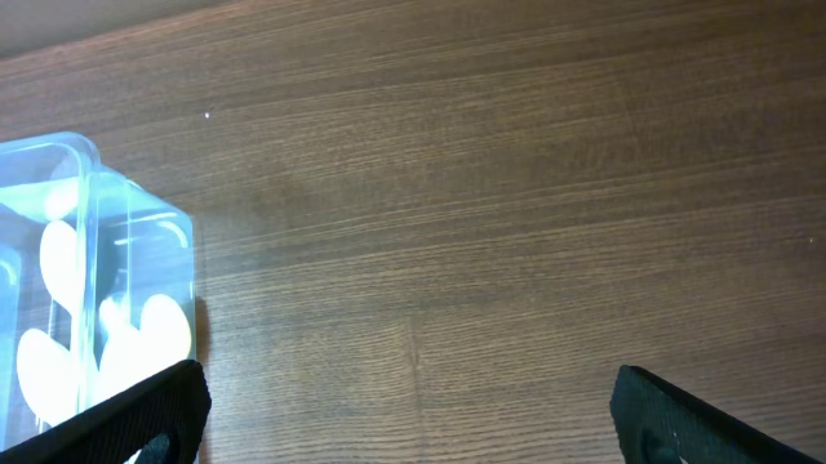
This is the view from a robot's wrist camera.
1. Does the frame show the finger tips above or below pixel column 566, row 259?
Below.
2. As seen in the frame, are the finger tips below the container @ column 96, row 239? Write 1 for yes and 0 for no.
1.
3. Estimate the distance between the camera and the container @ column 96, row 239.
10.3in.
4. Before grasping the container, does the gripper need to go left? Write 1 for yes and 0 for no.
1
